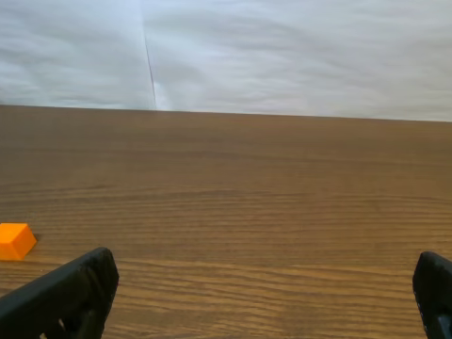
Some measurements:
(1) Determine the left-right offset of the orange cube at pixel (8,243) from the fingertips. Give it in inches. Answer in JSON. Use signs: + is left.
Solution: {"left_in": 9.9}
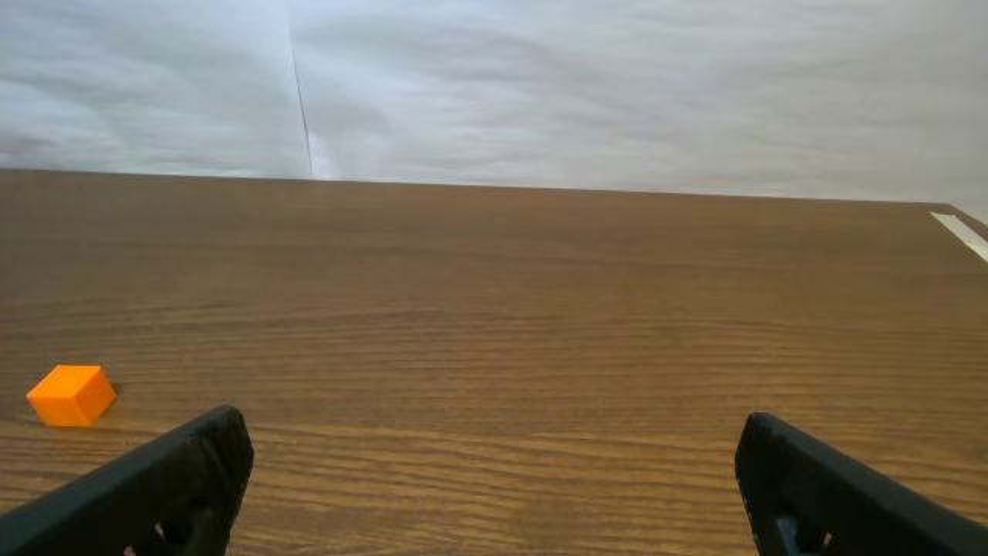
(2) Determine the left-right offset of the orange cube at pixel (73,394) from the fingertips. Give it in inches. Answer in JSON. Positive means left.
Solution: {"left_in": 9.9}
